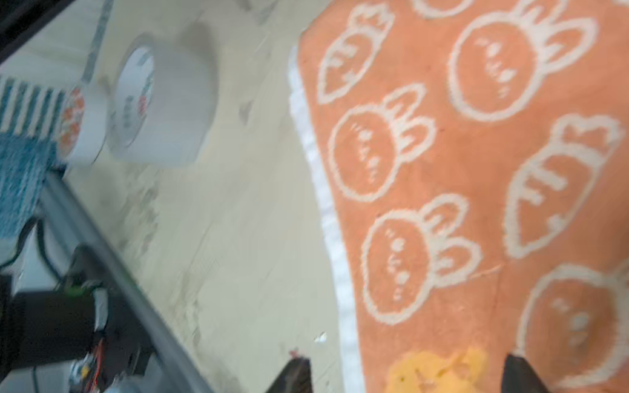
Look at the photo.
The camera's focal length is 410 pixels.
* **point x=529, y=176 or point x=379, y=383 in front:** point x=529, y=176
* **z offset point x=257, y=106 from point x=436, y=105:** 12.5 cm
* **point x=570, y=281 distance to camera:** 12.7 cm
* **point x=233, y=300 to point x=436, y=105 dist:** 19.7 cm
